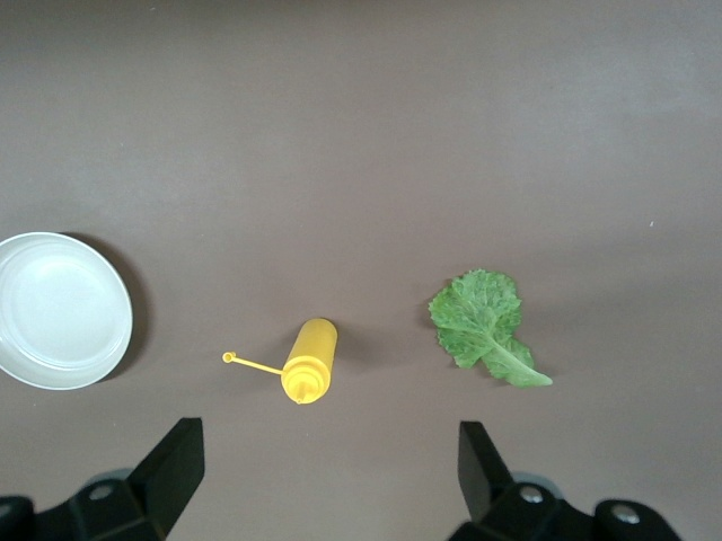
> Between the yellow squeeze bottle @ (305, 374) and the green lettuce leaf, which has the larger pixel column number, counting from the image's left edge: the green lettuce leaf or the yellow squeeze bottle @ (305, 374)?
the green lettuce leaf
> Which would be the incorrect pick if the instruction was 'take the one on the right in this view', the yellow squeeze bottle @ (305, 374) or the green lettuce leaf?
the yellow squeeze bottle
